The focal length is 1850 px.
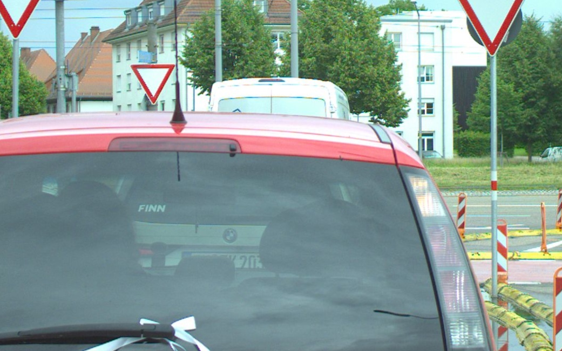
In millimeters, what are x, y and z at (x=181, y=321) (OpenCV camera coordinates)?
(-217, 316, 4035)

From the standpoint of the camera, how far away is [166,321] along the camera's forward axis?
410 cm

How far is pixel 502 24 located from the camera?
19.2 metres

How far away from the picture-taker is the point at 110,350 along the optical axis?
12.8 ft

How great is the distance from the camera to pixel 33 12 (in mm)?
19014

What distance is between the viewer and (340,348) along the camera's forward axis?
403cm

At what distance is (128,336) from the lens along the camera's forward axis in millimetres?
3932

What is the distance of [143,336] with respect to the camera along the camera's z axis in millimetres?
3954

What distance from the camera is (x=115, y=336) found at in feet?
13.0

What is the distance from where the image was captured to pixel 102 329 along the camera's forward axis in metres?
4.01
